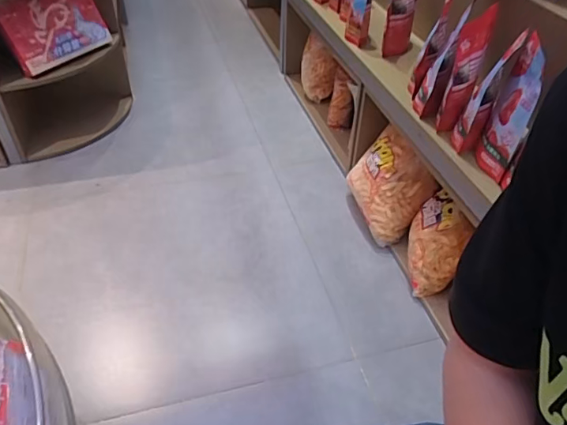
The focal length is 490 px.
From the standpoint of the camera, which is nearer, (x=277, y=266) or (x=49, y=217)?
(x=277, y=266)

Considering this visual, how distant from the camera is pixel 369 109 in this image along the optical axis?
149.6cm

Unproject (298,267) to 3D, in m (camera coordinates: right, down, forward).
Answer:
(0.042, 0.157, 1.390)

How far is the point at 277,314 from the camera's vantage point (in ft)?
4.21

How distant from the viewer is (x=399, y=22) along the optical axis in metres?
1.26

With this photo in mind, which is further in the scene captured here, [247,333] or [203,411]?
[247,333]

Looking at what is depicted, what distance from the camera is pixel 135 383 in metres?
1.15

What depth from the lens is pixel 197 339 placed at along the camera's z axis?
122.6 centimetres

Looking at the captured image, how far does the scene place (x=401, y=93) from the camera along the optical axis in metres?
1.31

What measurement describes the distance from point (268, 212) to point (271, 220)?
0.110 ft

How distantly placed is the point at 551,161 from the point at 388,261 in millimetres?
1122

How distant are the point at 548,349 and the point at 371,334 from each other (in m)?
0.97

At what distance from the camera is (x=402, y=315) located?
127.0cm

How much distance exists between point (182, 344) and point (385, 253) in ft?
2.02

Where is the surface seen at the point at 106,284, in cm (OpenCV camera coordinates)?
(-48.6, 19.8, 133.6)

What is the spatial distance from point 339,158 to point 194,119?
60.6 cm

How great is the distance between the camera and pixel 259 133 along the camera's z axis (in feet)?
5.86

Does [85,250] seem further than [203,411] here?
Yes

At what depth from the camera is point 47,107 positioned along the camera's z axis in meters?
1.64

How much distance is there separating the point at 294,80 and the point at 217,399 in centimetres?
127.6

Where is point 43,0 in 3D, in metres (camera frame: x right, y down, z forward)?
(-0.763, -0.673, 1.546)

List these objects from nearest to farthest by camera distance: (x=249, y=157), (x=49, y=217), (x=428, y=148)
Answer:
(x=428, y=148) < (x=49, y=217) < (x=249, y=157)

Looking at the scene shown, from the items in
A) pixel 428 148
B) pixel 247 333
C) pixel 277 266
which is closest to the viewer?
pixel 428 148
